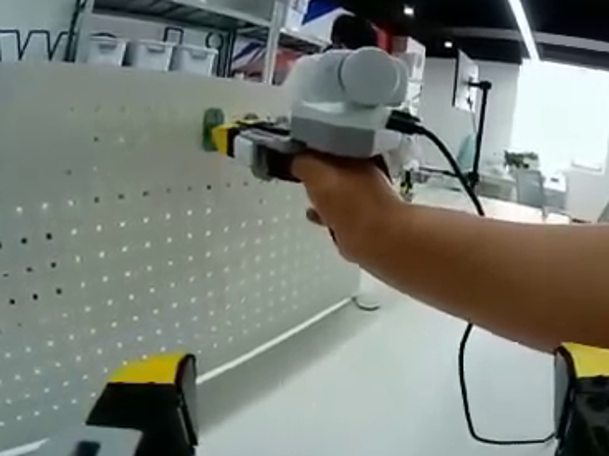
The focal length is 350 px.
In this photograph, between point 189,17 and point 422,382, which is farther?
point 189,17

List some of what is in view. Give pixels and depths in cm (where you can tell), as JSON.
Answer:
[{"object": "white floor", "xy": [359, 448], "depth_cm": 33.6}, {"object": "green hook", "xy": [212, 116], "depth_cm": 34.4}, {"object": "pegboard", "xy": [78, 233], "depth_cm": 26.9}, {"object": "black cable", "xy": [462, 362]}]

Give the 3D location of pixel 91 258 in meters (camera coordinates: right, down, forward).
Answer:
(-0.202, 0.033, 0.285)

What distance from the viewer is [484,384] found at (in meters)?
0.43

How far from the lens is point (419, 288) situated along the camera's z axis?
0.22 meters

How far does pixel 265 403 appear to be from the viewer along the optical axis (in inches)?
15.82

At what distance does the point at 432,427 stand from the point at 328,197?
0.32 m

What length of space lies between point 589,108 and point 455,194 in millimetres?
4329

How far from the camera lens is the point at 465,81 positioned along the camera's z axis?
1.91 m

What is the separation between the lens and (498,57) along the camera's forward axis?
4599mm

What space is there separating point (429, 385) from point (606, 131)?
18.953ft

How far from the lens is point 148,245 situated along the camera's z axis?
331 millimetres

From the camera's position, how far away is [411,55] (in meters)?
4.41

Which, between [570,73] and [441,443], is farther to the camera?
[570,73]

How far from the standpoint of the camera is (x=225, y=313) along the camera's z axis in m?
0.44

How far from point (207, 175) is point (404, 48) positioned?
5.12 meters

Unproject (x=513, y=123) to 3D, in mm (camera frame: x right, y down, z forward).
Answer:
(3303, -1653, 4671)

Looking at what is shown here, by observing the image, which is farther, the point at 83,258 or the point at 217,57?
the point at 217,57
